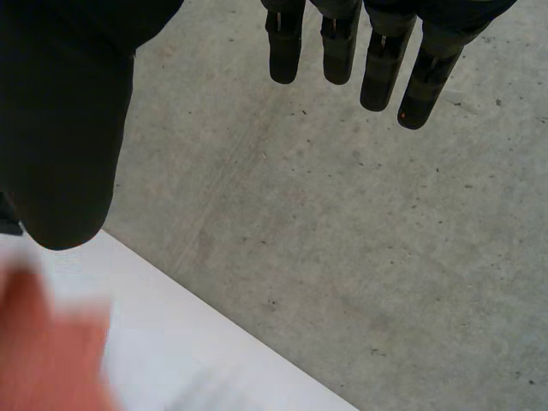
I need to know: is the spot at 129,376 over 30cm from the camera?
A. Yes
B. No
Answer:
A
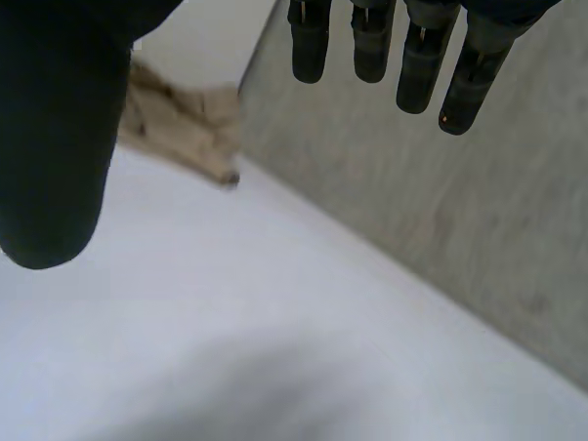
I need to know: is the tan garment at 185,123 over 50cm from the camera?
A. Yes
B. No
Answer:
A
